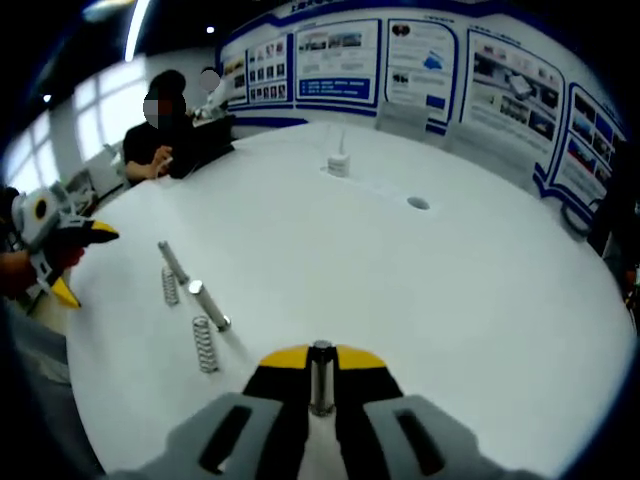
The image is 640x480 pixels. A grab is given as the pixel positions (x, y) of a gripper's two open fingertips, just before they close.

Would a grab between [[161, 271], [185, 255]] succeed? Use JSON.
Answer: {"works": true}

